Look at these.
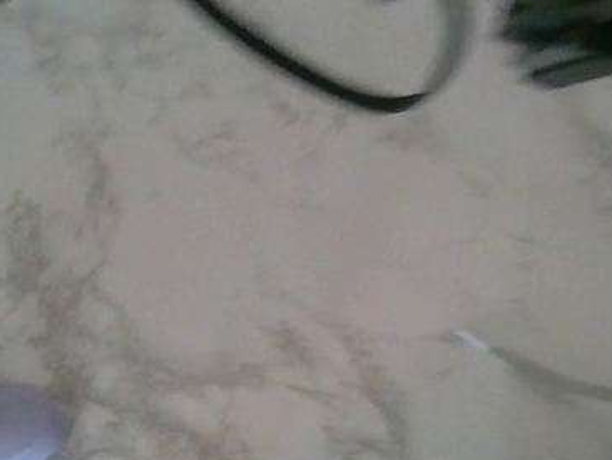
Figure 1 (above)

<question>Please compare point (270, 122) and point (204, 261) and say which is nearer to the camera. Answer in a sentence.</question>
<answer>It looks like point (204, 261) is nearer.</answer>
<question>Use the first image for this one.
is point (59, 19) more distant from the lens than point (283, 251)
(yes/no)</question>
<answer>yes</answer>
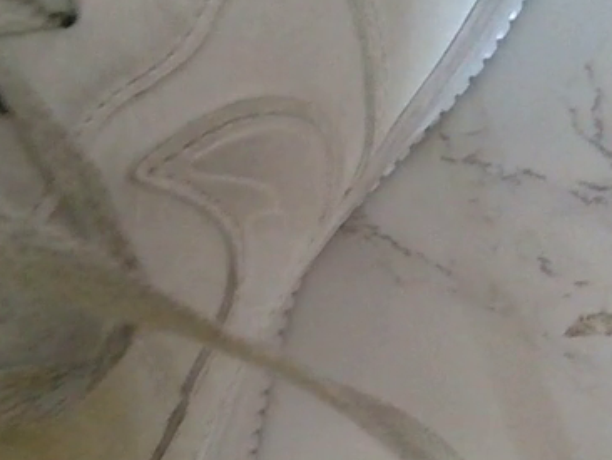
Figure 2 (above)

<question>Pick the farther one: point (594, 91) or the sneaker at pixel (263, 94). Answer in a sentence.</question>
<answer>Point (594, 91), it's more distant.</answer>
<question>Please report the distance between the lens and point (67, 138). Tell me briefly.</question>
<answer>Looks like 7.3 cm.</answer>
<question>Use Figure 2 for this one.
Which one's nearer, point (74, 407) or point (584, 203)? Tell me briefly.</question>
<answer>Going with point (74, 407).</answer>
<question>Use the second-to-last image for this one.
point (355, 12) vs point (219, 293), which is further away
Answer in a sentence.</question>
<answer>It's point (355, 12).</answer>
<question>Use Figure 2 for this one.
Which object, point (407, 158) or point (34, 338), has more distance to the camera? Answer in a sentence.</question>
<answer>Point (407, 158) is the farther one.</answer>
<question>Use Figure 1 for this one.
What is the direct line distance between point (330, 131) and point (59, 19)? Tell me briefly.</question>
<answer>Somewhere around 26.1 cm.</answer>
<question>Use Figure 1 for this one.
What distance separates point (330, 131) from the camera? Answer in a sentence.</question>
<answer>I'd estimate 42.6 cm.</answer>
